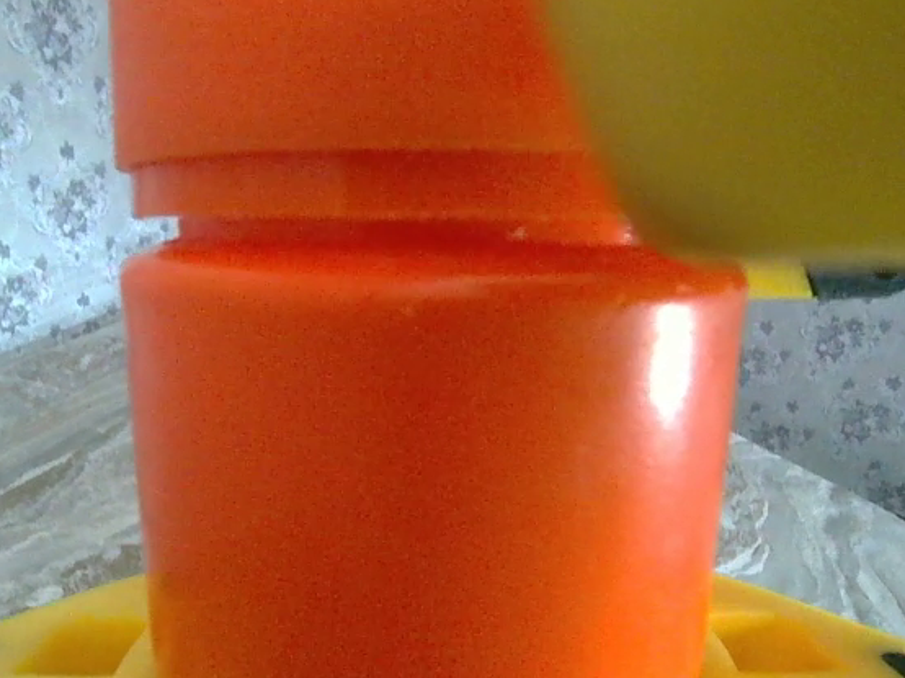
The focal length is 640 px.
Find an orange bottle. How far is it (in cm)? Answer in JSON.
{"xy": [432, 405], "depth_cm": 4.3}
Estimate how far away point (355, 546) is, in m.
0.046
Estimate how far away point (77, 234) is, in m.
0.510
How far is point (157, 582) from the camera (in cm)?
5.5
